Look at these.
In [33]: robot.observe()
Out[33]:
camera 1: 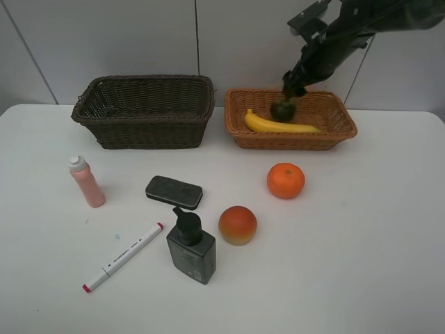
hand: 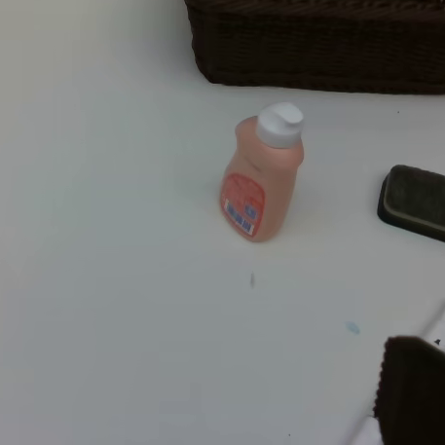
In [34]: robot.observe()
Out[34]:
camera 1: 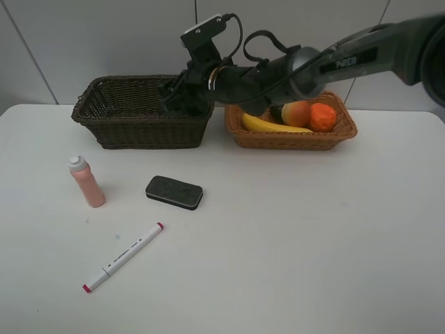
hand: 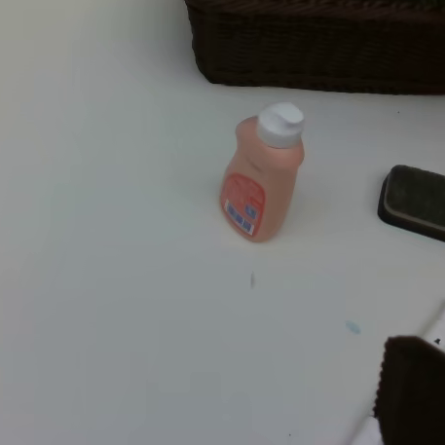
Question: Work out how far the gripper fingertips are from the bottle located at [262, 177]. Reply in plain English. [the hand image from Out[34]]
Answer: The distance from the fingertips to the bottle located at [262, 177] is 10.5 in.

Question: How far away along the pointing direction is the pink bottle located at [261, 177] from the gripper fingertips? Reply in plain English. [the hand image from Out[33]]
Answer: The axial distance from the jaws to the pink bottle located at [261, 177] is 9.6 in.

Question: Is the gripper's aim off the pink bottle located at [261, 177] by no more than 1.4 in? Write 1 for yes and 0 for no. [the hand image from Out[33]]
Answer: 0

